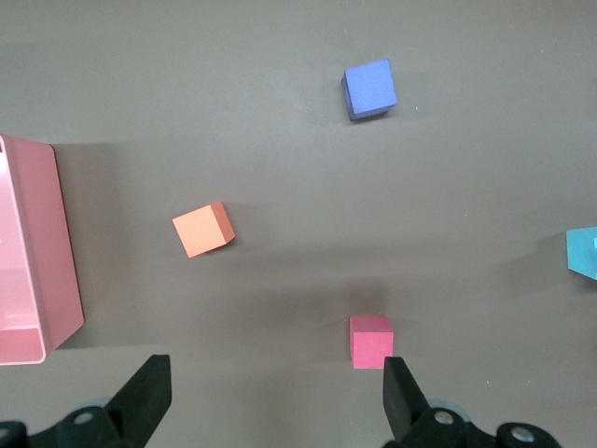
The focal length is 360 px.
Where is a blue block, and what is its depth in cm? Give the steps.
Location: (367, 84)
Edge pixels: (363, 65), (375, 114)
Apparent size = sqrt((375 - 363)^2 + (114 - 65)^2) = 50 px
Real size ≈ 6.4 cm
Depth = focal length * real size / apparent size = 360 * 6.4 / 50 = 46.1 cm
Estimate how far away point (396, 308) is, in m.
0.59
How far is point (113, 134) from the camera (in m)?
0.55
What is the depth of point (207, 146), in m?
0.55
